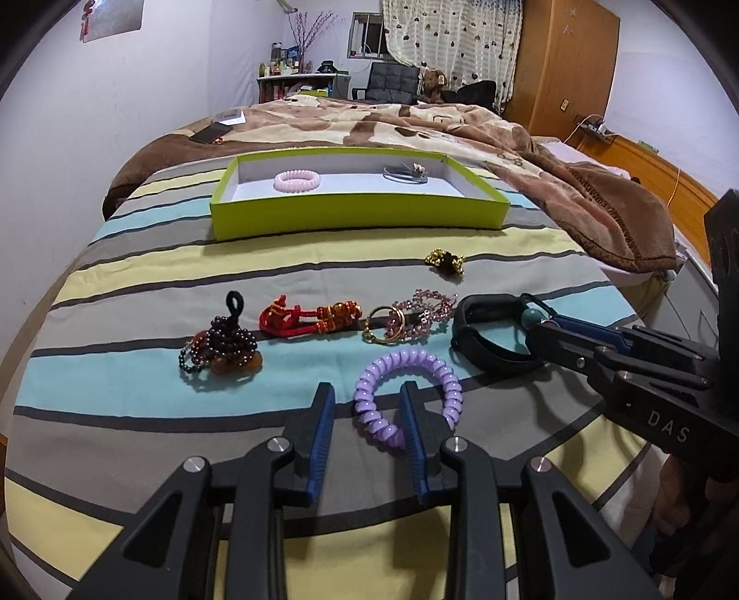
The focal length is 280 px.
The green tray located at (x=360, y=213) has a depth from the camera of 222 mm.
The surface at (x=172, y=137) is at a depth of 576 mm.
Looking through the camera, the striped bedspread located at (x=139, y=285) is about 165 mm away.
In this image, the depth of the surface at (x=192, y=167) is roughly 339 mm.
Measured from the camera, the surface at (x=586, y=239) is 510 mm away.
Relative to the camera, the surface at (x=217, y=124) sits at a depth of 699 mm.
